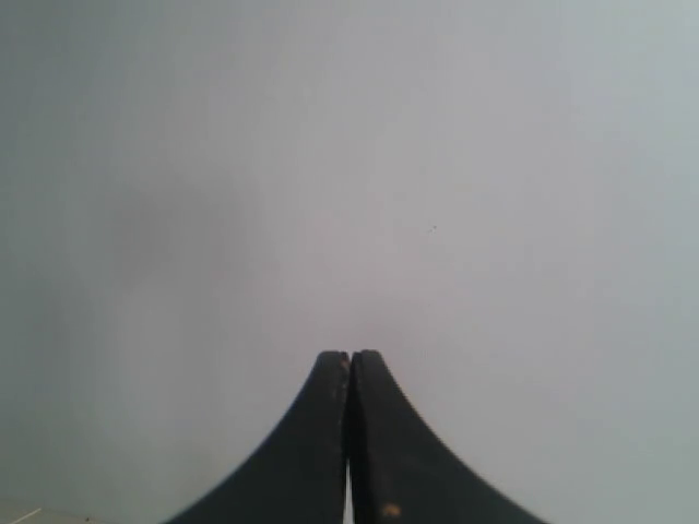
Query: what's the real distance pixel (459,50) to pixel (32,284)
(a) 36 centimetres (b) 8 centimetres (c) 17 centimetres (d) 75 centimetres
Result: (d) 75 centimetres
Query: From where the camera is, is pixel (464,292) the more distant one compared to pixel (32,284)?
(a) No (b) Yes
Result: (a) No
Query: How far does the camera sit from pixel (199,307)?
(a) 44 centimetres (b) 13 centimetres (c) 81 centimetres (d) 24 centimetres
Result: (c) 81 centimetres
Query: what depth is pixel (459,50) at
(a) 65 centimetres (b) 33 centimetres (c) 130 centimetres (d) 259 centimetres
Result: (a) 65 centimetres
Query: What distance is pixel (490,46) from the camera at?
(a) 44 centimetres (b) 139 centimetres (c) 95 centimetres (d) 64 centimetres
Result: (d) 64 centimetres
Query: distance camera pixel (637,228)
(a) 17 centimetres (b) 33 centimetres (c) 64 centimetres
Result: (c) 64 centimetres
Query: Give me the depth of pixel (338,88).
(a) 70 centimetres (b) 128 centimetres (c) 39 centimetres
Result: (a) 70 centimetres
